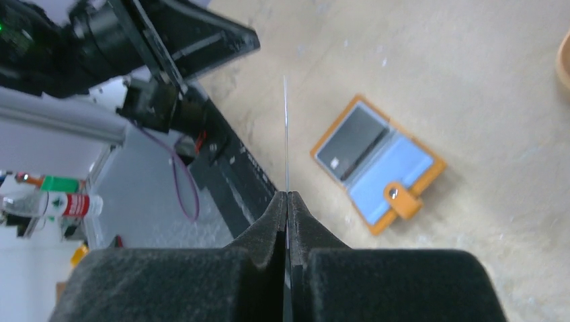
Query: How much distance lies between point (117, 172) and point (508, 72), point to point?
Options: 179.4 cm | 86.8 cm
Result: 86.8 cm
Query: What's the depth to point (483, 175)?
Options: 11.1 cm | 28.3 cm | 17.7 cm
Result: 28.3 cm
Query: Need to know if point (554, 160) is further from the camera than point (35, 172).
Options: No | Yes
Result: No
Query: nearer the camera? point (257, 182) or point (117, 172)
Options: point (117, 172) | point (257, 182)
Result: point (257, 182)
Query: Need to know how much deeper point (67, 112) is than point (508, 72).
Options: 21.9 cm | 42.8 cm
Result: 42.8 cm
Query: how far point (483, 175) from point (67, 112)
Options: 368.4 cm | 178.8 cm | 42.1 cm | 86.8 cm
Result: 86.8 cm
